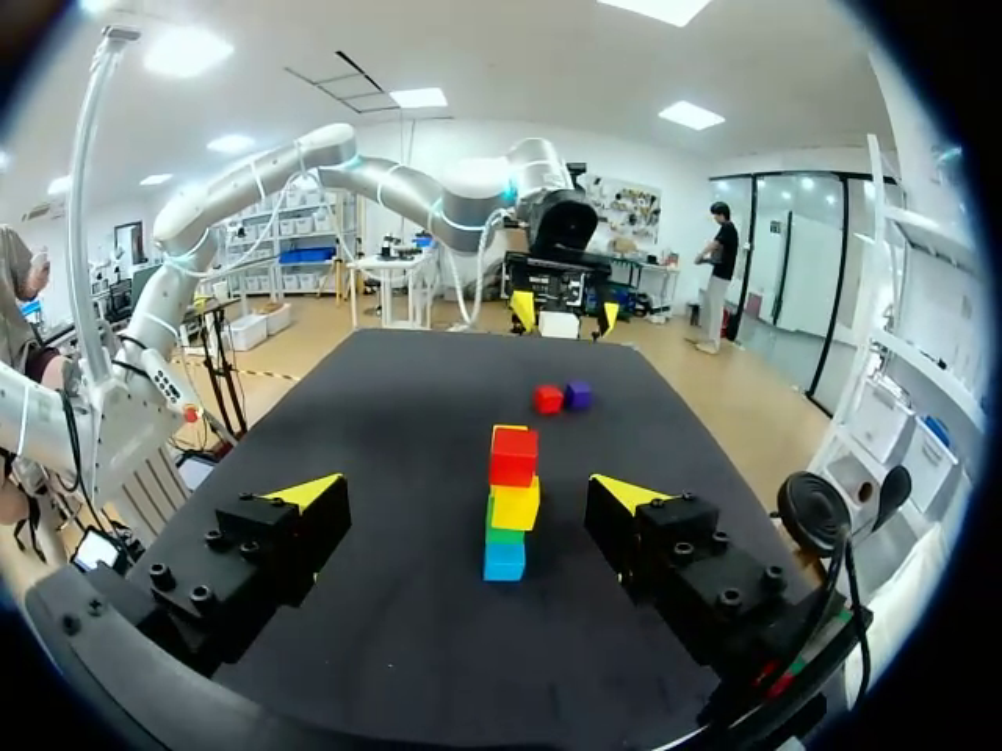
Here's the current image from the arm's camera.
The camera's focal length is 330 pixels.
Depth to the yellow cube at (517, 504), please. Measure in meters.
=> The yellow cube at (517, 504) is at a depth of 0.207 m.
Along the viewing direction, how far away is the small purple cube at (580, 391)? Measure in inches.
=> From the lens, the small purple cube at (580, 391) is about 18.9 in away.
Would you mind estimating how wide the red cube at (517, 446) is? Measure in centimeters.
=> The real width of the red cube at (517, 446) is roughly 3.0 cm.
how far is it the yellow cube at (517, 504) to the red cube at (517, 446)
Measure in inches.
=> Taking depth into account, the yellow cube at (517, 504) and the red cube at (517, 446) are 1.6 in apart.
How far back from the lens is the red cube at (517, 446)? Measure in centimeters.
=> Along the camera's viewing axis, the red cube at (517, 446) is 21.6 cm out.
